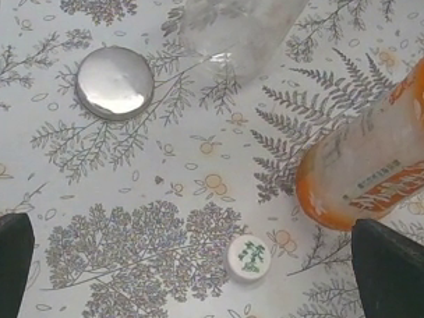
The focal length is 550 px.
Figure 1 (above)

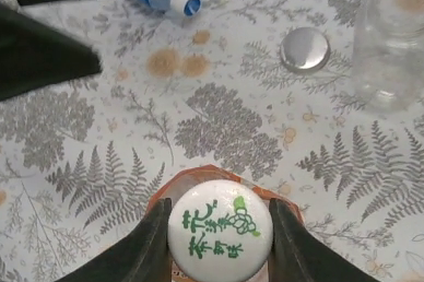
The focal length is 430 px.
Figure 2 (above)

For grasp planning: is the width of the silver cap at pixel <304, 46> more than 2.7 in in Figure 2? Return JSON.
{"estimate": false}

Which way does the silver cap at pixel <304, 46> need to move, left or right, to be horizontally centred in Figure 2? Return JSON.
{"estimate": "left"}

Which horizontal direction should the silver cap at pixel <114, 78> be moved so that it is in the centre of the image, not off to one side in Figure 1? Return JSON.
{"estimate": "right"}

